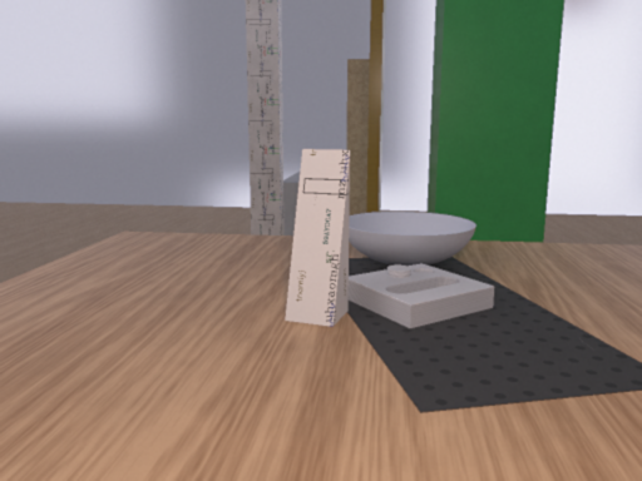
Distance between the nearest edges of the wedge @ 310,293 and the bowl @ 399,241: 14.6 cm
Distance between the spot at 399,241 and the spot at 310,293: 19.6 cm
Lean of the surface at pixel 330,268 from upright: 17 deg
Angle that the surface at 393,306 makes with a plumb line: 1 deg
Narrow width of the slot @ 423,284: 3.0 cm
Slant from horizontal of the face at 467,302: 90 deg
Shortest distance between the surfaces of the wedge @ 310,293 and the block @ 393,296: 2.1 cm
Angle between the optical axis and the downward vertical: 78 deg
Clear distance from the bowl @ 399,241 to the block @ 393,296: 3.1 cm
